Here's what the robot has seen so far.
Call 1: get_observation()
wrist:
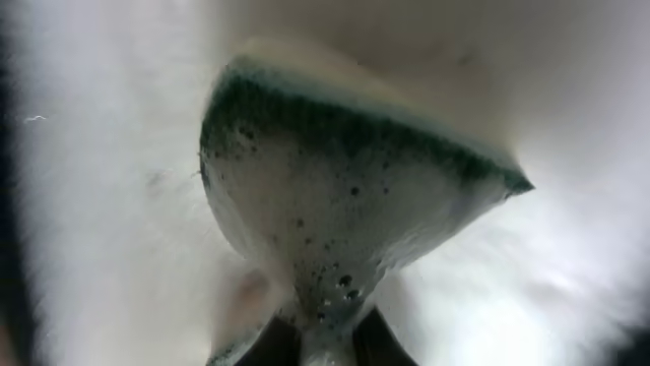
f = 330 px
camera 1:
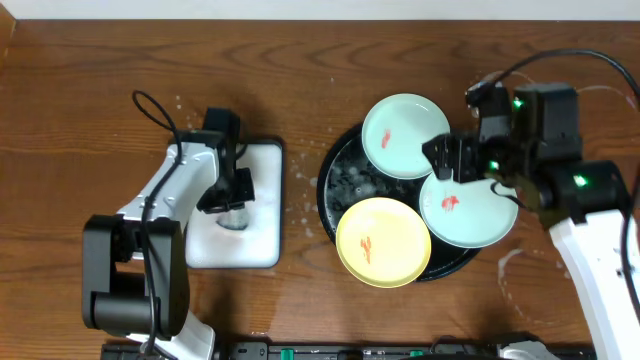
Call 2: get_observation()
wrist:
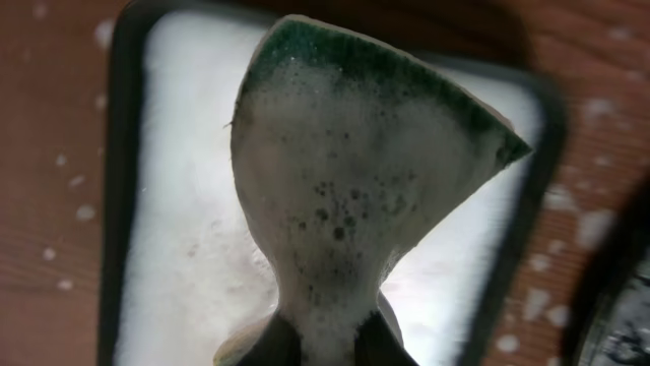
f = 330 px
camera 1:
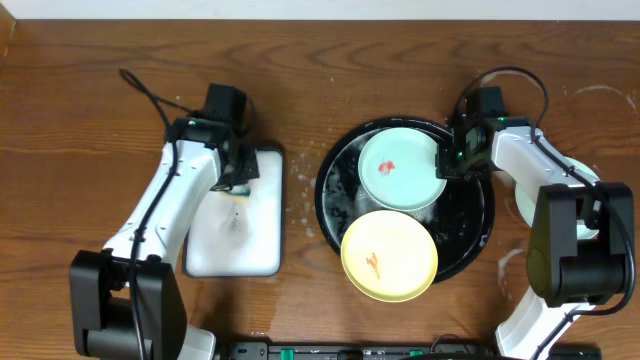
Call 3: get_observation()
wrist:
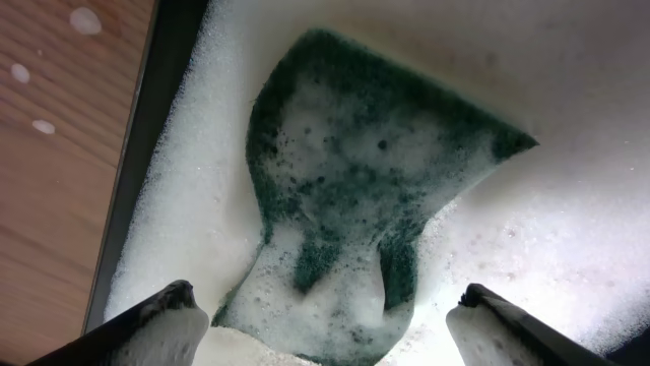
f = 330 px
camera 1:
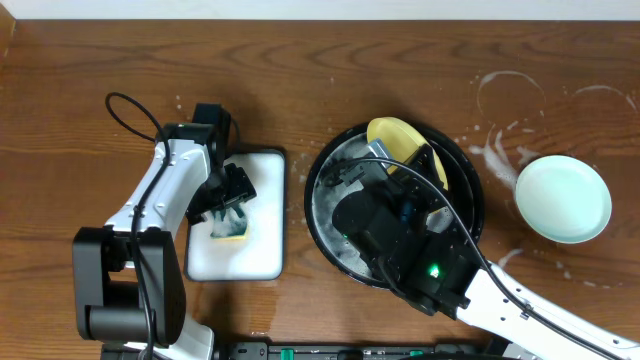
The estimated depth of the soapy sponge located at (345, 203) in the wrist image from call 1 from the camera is 73 millimeters.
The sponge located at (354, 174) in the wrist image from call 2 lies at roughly 78 millimeters from the camera.
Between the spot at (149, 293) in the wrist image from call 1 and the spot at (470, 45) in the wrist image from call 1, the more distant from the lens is the spot at (149, 293) in the wrist image from call 1.
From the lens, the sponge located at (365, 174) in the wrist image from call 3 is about 107 millimeters away.
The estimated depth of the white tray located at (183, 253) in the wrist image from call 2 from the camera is 183 millimeters.
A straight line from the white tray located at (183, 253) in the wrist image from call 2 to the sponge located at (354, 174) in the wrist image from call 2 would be 143 millimeters long.
